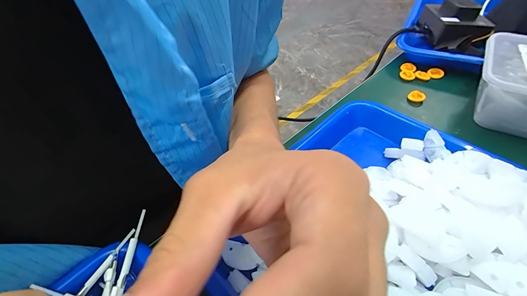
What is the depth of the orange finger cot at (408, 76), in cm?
38.8
